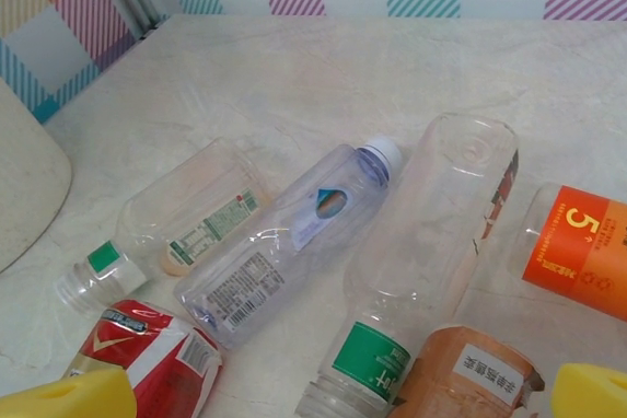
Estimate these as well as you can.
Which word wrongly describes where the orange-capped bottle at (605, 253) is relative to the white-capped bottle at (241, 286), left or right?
Left.
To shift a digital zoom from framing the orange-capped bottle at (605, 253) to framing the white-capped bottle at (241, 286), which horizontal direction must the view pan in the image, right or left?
Left.
